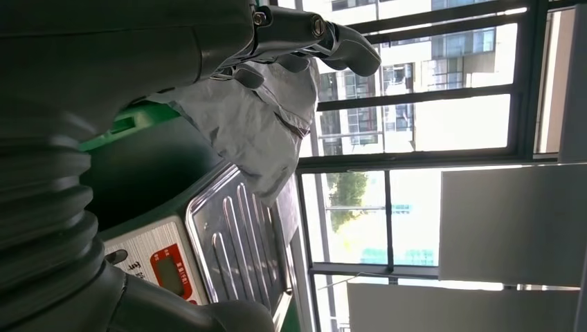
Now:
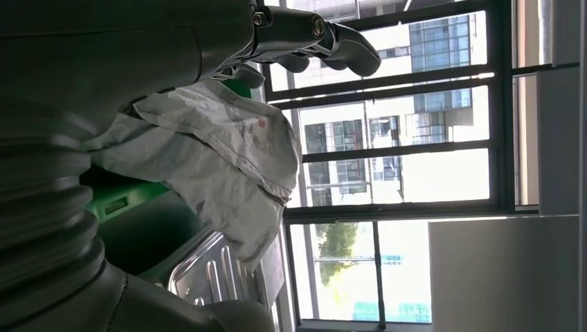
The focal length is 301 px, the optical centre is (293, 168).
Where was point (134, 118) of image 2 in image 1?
hidden
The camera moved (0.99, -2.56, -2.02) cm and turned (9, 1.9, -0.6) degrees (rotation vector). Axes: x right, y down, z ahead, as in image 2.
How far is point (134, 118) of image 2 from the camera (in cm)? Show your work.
In image 1: hidden, so can't triangulate
Depth ≈ 24.0 cm
